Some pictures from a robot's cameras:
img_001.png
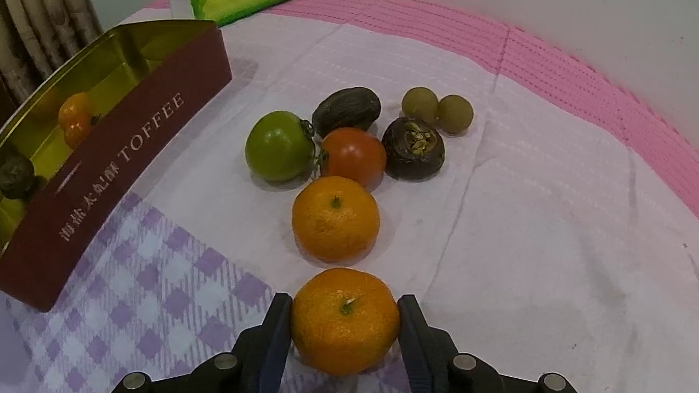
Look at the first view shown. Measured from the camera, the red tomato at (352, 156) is 15 centimeters away.
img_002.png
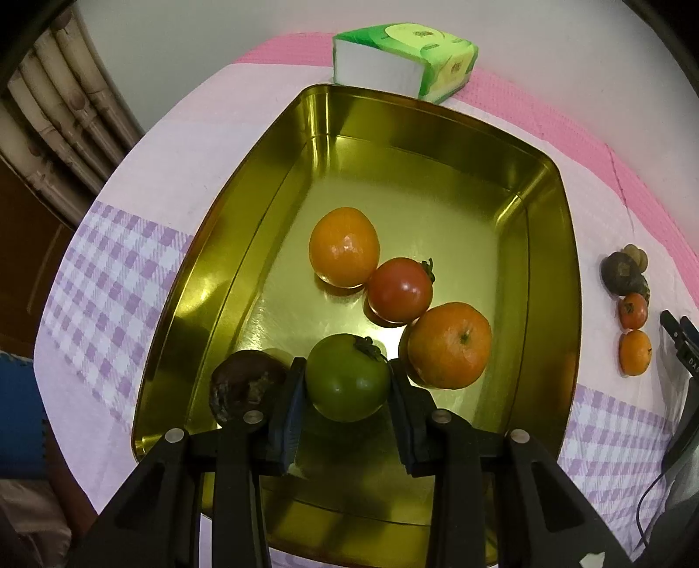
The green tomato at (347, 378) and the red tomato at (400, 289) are 5 centimeters apart.
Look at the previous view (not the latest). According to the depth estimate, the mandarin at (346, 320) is 10 centimeters from the camera.
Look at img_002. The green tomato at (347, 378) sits 10 centimeters from the camera.
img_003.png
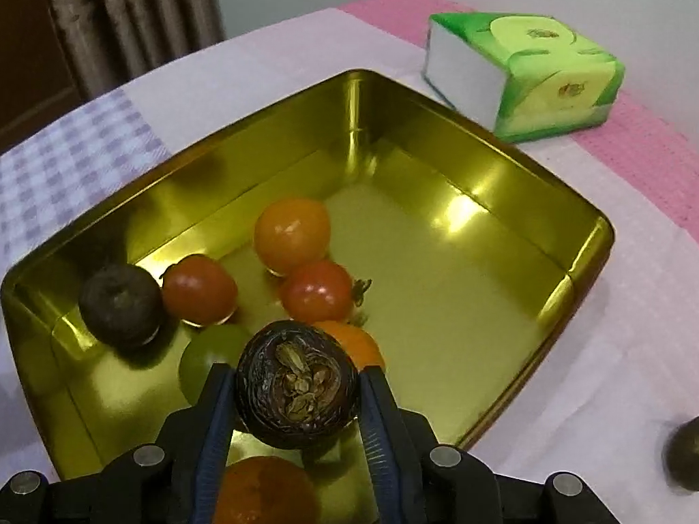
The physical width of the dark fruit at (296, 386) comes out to 3 centimeters.
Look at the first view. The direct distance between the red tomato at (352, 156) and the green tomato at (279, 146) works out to 4 centimeters.
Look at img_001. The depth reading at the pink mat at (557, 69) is 25 centimeters.
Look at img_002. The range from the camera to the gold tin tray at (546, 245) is 13 centimeters.
